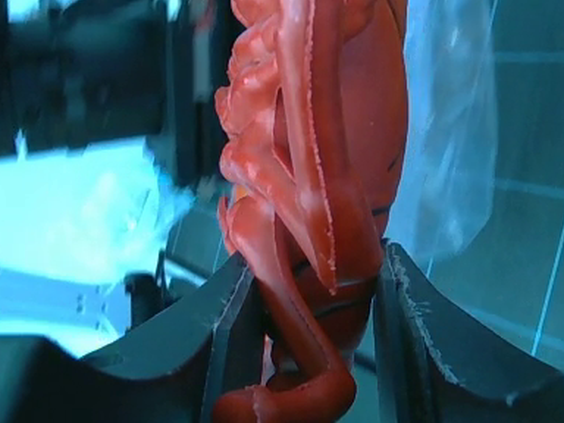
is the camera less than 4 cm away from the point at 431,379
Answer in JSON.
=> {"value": false}
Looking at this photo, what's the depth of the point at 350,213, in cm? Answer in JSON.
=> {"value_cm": 10.9}
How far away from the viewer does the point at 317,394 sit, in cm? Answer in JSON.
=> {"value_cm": 10.8}
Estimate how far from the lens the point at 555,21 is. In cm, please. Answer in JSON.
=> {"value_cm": 44.0}
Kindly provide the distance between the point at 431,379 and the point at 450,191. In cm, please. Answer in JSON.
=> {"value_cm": 44.8}
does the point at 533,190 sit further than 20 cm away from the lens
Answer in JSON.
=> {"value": true}
